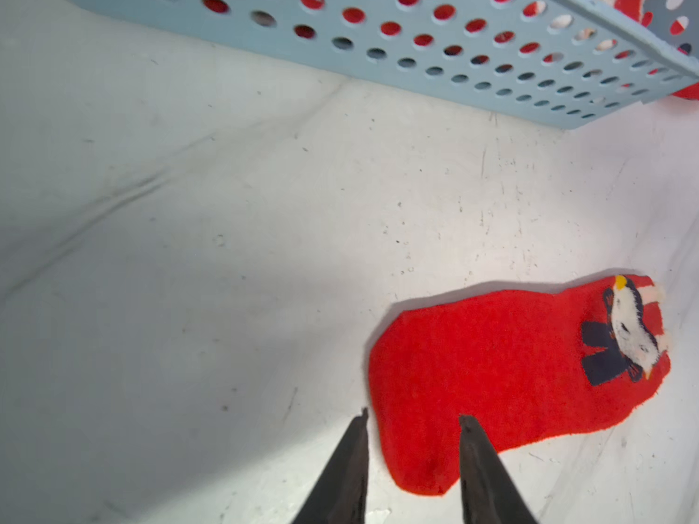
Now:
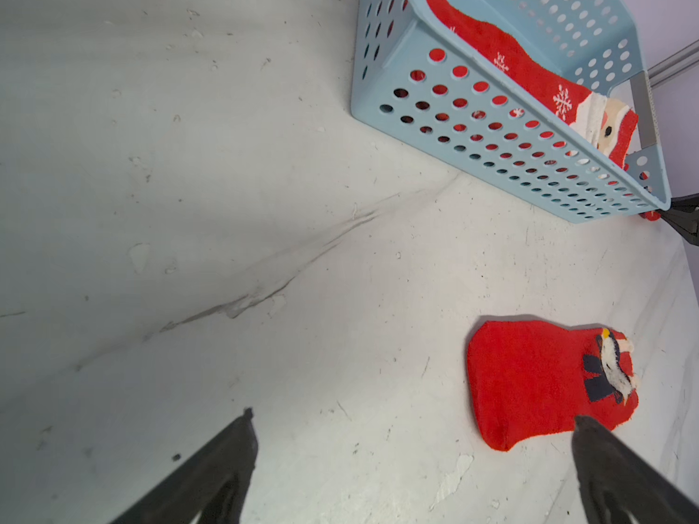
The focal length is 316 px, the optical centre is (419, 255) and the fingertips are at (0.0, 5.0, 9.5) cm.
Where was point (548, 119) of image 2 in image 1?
out of view
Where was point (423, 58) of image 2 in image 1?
out of view
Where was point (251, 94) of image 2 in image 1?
out of view
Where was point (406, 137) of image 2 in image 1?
[221, 34]
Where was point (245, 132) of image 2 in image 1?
out of view
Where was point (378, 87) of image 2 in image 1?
out of view
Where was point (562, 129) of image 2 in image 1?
out of view
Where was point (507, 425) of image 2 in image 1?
[444, 455]
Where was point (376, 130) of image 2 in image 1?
[150, 28]
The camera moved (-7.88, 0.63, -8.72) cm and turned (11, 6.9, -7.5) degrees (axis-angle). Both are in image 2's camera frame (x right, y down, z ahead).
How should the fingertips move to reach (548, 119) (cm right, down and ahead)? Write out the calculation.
Same point in image 1: out of view, so can't triangulate
Estimated depth ~ 17.8 cm
Right of the camera ~ 7.3 cm
Down from the camera ~ -7.2 cm
Offset = (right, down, depth) - fingertips = (7.3, -7.2, 17.8) - (0.0, 5.0, 9.5) = (7.3, -12.2, 8.3) cm
Between the fingers? no
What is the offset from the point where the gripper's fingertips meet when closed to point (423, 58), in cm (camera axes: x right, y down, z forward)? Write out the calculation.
Same point in image 1: out of view, so can't triangulate
Estimated depth ~ 15.0 cm
Right of the camera ~ 0.2 cm
Down from the camera ~ -8.8 cm
Offset = (right, down, depth) - fingertips = (0.2, -8.8, 15.0) - (0.0, 5.0, 9.5) = (0.2, -13.8, 5.5) cm
Between the fingers? no
